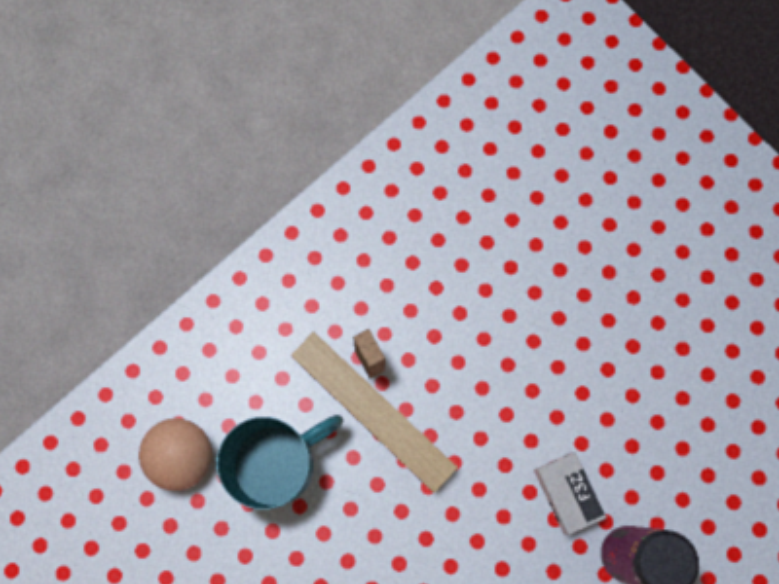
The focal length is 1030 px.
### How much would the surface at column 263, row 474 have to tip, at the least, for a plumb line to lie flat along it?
about 90 degrees

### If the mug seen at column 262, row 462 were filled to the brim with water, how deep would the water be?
about 101 mm

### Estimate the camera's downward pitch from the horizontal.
about 79 degrees

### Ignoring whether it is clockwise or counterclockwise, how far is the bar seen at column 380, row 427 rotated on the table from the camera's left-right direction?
about 43 degrees

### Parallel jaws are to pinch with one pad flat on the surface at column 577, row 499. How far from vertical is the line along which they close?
about 0 degrees

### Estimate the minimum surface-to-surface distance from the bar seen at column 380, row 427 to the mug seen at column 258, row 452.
about 18 mm

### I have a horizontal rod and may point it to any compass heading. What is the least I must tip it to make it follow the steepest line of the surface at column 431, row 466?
about 0 degrees

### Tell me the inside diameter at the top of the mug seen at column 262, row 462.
about 77 mm

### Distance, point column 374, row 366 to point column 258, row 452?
about 151 mm

